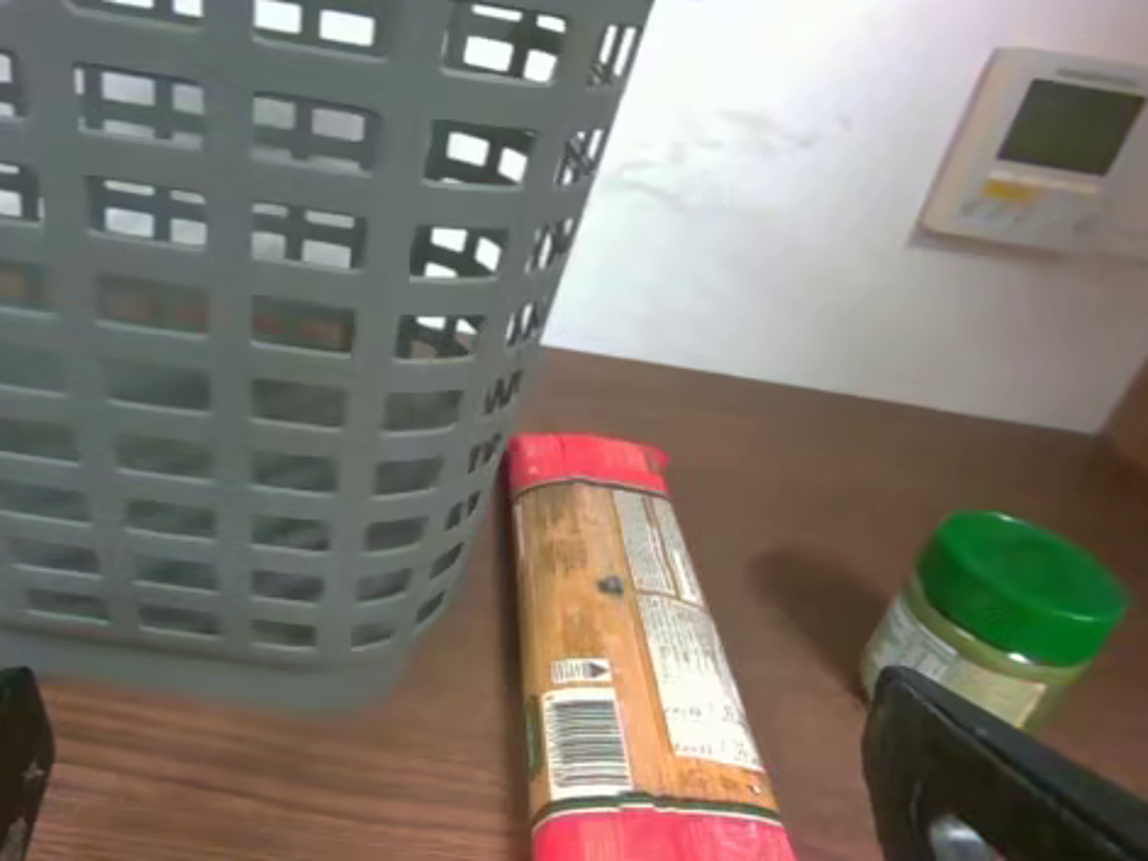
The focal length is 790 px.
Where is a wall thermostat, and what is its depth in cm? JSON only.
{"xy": [1056, 167], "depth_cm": 54.4}
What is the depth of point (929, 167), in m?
0.551
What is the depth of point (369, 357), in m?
0.199
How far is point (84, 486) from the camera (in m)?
0.228
